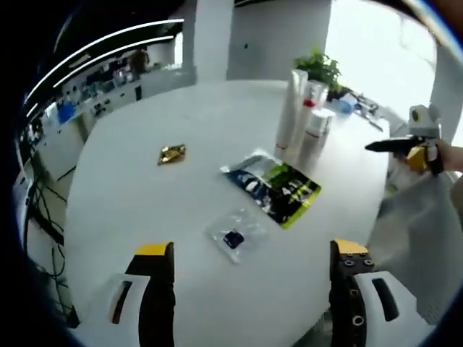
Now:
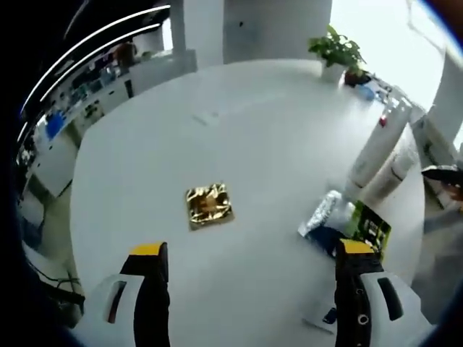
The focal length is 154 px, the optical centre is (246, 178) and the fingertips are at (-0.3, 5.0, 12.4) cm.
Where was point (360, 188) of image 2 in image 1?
[283, 149]
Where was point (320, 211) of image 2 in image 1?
[244, 161]
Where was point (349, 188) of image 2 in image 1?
[276, 152]
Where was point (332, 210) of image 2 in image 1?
[254, 162]
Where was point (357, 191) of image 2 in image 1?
[280, 152]
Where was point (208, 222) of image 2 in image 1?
[169, 161]
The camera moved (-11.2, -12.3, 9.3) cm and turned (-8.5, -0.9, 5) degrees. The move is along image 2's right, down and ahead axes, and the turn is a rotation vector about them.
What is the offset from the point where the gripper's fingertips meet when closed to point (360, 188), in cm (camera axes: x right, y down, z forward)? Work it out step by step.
Same point in image 1: (283, 149)
Lens distortion: too large to triangulate
Depth by eye ≈ 19.3 cm
Right of the camera ≈ 18.0 cm
Down from the camera ≈ 1.6 cm
Offset = (right, down, depth) - fingertips = (18.0, 1.6, 19.3) - (-0.3, 5.0, 12.4) = (18.3, -3.4, 6.9) cm
Is that point where the fingertips would close? no
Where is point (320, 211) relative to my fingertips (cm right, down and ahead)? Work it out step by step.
Same point in image 1: (244, 161)
Lens distortion: too large to triangulate
Depth by eye ≈ 20.2 cm
Right of the camera ≈ 10.8 cm
Down from the camera ≈ 4.9 cm
Offset = (right, down, depth) - fingertips = (10.8, 4.9, 20.2) - (-0.3, 5.0, 12.4) = (11.1, -0.1, 7.8) cm
Is that point where the fingertips would close? no
